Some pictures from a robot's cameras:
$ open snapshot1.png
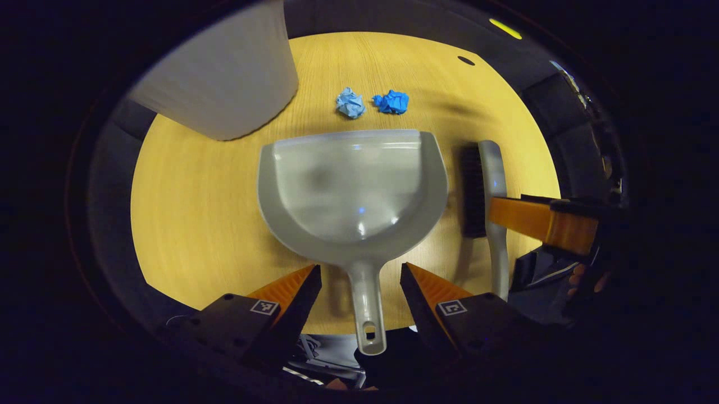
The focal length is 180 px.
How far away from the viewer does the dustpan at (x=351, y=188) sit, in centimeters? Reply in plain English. The camera's distance to the dustpan at (x=351, y=188) comes out to 20.9 cm.
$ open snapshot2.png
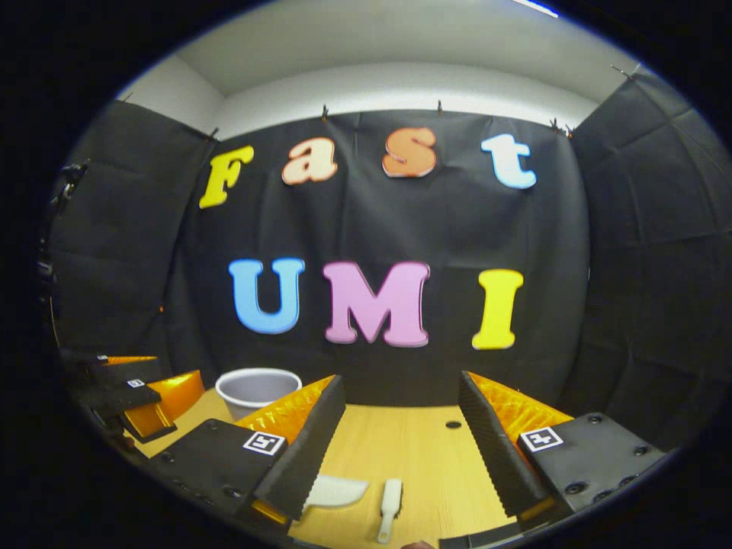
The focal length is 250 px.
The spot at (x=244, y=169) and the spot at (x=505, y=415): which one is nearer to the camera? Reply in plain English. Of the two, the spot at (x=244, y=169) and the spot at (x=505, y=415), the one nearest the camera is the spot at (x=505, y=415).
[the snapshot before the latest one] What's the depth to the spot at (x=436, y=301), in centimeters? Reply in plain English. Relative to the camera, the spot at (x=436, y=301) sits at a depth of 8.3 cm.
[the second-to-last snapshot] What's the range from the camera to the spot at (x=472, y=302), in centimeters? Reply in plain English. The spot at (x=472, y=302) appears at a camera distance of 6.8 cm.
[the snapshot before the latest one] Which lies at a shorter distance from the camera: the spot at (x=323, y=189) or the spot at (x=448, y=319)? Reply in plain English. Of the two, the spot at (x=323, y=189) and the spot at (x=448, y=319), the one nearest the camera is the spot at (x=448, y=319).
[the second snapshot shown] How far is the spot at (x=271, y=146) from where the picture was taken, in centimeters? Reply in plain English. The range from the camera to the spot at (x=271, y=146) is 59.8 cm.
